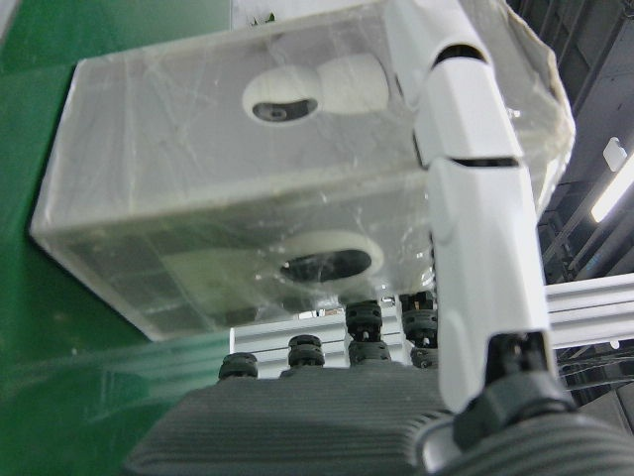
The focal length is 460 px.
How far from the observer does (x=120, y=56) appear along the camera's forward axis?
214 millimetres

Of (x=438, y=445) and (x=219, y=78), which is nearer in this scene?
(x=438, y=445)

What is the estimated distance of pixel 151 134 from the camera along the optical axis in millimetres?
199

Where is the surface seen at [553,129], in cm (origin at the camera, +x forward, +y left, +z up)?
(16.5, -8.5, 4.0)

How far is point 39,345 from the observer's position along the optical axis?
165 millimetres

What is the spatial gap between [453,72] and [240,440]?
98 mm

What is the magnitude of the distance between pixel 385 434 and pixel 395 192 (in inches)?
4.19

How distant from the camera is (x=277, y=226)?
0.20m

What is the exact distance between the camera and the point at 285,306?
0.783ft

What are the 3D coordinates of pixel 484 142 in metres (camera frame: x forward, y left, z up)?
(0.102, -0.037, 0.022)

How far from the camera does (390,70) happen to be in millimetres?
203

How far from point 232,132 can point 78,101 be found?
0.07m

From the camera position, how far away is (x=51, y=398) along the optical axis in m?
0.17

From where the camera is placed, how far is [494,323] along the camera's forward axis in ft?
0.30

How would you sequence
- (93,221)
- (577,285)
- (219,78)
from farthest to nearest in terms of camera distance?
(577,285)
(219,78)
(93,221)

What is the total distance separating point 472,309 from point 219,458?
0.06 metres

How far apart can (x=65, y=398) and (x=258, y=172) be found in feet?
0.37

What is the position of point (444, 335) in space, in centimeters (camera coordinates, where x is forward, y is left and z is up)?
(10.0, -2.7, -2.0)

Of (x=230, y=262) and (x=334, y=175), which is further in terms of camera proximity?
(x=230, y=262)

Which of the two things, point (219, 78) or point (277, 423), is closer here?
point (277, 423)

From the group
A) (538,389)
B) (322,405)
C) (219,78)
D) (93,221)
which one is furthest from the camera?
(219,78)

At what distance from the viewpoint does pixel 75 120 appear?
0.20m

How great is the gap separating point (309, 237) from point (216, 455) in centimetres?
11.5
